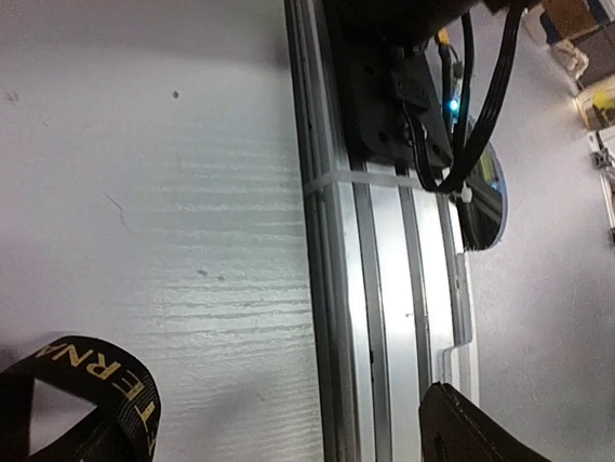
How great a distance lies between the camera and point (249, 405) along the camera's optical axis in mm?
134

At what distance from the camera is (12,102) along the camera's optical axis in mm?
106

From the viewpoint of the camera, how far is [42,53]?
11.5 centimetres

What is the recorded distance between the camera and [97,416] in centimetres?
7.0

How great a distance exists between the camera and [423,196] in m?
0.192

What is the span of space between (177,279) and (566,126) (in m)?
0.491

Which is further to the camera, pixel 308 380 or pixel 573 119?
pixel 573 119

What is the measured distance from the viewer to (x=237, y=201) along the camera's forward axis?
0.491 feet

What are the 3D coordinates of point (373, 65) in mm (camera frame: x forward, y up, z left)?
(181, 88, -36)

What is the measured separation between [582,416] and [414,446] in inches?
11.00

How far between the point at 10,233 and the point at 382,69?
0.621ft

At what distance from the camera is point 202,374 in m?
0.128

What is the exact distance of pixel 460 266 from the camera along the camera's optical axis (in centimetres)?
19.5

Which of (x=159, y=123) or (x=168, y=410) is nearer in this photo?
(x=168, y=410)

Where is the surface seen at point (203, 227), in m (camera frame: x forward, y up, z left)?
(0.140, 0.001, 0.041)

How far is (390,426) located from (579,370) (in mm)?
274

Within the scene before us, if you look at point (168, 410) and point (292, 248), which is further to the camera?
point (292, 248)

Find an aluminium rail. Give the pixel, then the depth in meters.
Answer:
(387, 291), 0.166 meters
